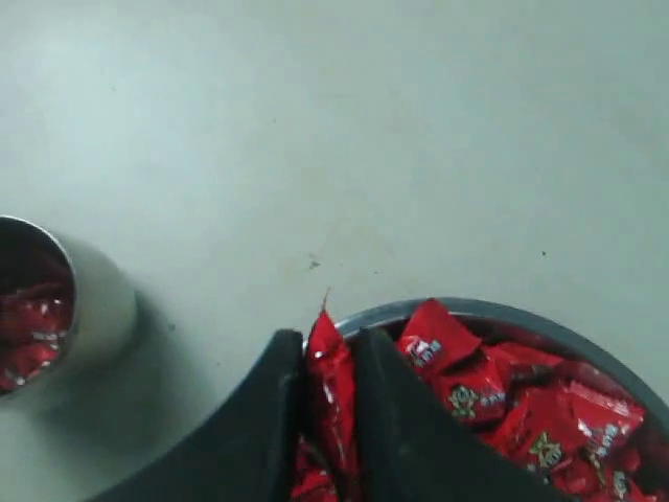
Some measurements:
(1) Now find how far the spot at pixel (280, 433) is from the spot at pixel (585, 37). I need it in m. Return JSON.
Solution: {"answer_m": 0.322}
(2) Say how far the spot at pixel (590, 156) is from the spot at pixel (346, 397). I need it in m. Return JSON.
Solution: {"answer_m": 0.250}
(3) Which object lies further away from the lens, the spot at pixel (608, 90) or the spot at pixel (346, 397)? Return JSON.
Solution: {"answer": "spot at pixel (608, 90)"}
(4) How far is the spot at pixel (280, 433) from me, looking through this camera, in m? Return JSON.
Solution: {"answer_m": 0.076}
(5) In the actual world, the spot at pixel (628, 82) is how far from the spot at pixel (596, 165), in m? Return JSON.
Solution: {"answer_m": 0.060}
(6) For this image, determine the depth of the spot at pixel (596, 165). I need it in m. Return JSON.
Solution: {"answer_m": 0.291}
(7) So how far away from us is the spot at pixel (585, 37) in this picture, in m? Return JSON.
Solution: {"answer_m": 0.314}
